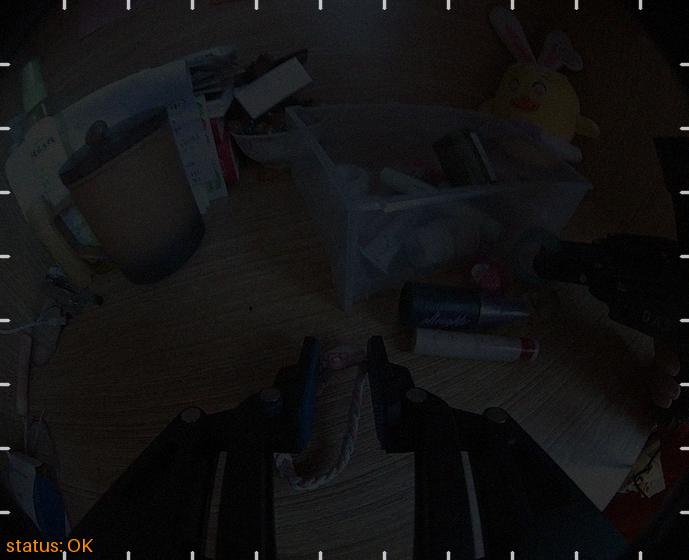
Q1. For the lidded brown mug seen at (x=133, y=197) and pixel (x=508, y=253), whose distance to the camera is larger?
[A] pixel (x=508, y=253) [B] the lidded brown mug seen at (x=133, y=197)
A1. A

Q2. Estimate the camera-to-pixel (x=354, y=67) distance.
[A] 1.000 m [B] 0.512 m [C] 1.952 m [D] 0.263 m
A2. D

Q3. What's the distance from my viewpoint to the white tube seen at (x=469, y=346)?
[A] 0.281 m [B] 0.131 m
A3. B

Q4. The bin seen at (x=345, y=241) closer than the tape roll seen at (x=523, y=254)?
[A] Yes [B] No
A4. A

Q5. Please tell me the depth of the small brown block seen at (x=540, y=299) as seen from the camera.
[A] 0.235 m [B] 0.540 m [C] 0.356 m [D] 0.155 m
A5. D

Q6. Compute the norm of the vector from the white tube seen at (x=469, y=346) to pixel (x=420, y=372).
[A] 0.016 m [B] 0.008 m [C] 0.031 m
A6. C

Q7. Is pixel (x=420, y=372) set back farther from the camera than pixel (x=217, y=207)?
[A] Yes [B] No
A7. B

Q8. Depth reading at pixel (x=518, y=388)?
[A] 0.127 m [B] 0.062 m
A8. A

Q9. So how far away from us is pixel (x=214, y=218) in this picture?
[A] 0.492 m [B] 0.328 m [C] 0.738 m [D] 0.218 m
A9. D

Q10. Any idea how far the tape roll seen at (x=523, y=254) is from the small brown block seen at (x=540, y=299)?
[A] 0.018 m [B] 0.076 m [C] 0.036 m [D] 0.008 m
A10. C

